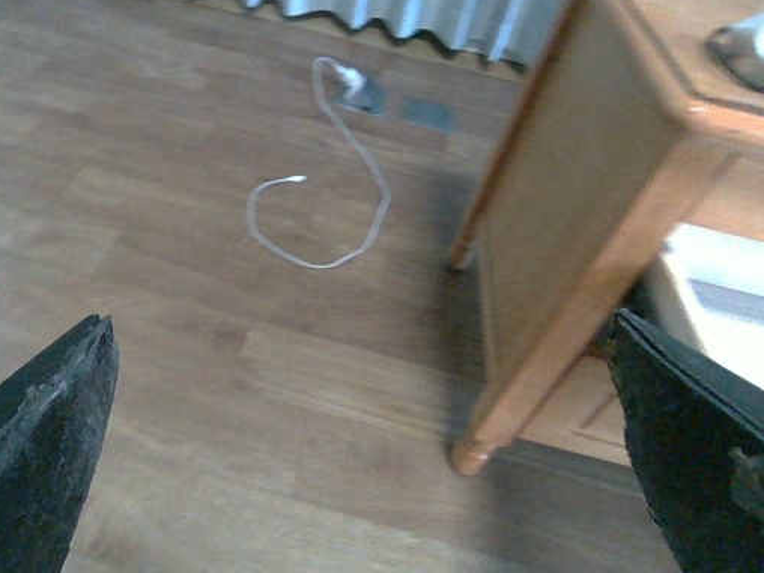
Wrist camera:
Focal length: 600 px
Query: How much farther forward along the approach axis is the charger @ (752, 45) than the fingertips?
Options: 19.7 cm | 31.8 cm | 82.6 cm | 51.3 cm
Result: 31.8 cm
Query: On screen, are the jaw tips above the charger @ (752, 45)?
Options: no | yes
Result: no
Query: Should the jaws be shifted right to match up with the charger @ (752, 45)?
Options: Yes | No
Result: Yes
